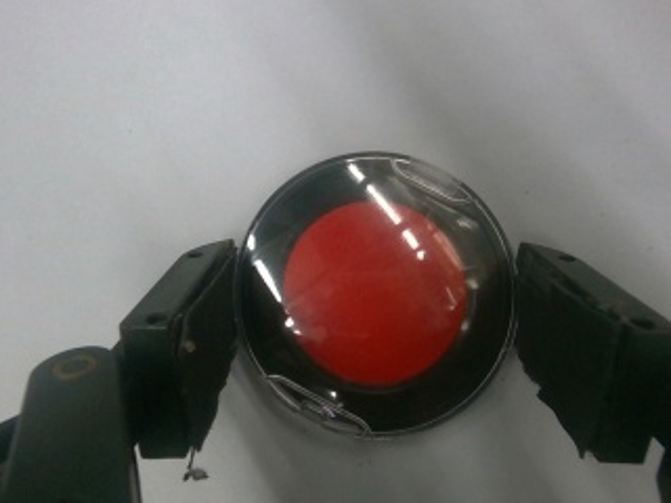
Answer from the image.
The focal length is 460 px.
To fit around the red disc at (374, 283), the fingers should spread 3 centimeters.
